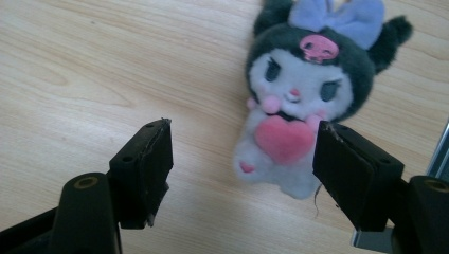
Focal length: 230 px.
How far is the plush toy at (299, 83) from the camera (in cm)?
12.7
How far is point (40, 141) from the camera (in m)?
0.167
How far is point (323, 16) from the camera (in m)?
0.122
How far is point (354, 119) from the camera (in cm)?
17.0
